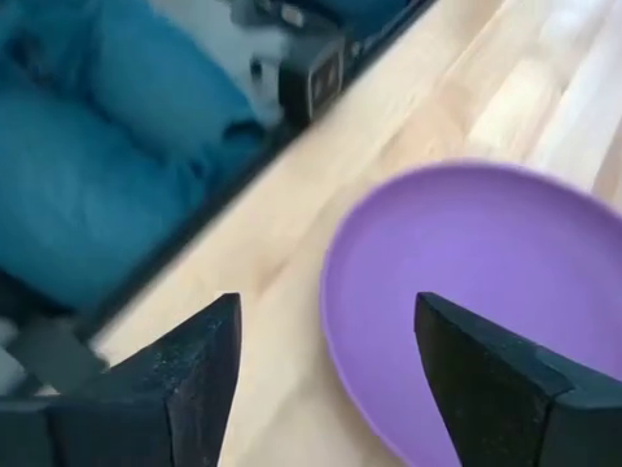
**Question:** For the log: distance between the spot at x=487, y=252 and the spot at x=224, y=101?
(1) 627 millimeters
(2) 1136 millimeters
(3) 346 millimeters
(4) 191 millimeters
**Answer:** 3

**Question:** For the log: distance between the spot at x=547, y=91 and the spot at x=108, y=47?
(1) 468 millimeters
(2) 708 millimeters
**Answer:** 1

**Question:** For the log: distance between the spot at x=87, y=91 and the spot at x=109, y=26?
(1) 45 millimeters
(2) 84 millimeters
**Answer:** 2

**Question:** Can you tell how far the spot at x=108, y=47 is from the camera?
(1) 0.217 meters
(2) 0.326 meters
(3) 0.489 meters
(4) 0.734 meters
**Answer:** 3

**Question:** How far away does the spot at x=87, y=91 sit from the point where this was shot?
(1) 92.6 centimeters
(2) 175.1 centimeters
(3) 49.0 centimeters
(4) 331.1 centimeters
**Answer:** 3

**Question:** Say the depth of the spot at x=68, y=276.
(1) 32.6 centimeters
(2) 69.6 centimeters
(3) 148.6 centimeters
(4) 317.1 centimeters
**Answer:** 1

